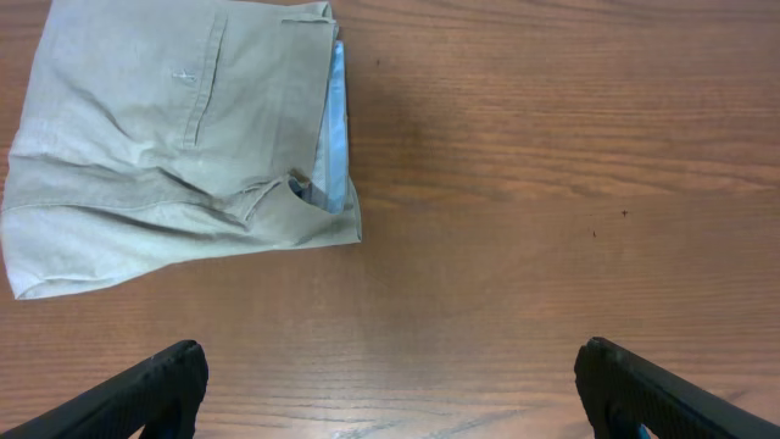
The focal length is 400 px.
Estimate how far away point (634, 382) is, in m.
0.075
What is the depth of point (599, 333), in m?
0.345
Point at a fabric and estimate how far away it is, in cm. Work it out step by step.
Position in the image: (161, 159)
Opposite edges: (9, 153), (321, 115)
Size in the image = √((321 − 9)² + (153 − 115)²) = 314 px
Real size ≈ 26.6 cm
Distance = focal length × real size / size in the image = 400 × 26.6 / 314 = 33.9 cm
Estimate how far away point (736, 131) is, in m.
0.400
